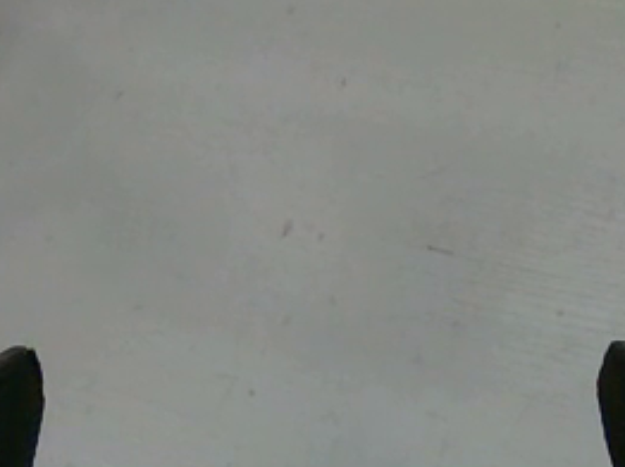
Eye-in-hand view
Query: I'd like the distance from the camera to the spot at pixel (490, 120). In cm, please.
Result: 37.0
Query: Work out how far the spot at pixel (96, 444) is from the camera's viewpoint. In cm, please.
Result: 39.0
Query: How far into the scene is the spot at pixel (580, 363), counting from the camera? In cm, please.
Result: 34.4
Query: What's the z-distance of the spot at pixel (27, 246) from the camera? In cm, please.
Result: 41.6
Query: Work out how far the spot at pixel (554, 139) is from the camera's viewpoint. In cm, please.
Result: 36.2
